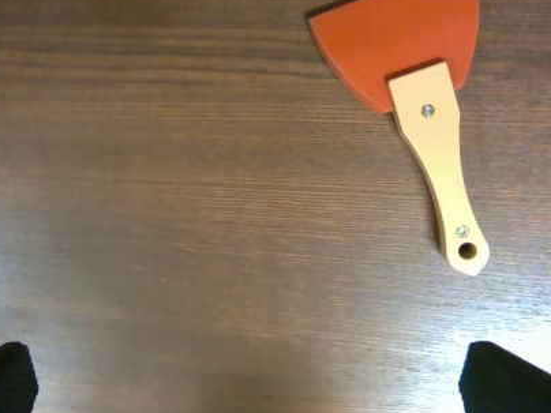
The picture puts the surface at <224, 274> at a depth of 0.314 m.
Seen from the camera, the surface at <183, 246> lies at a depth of 0.314 m.
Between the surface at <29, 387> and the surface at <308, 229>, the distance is 0.225 m.
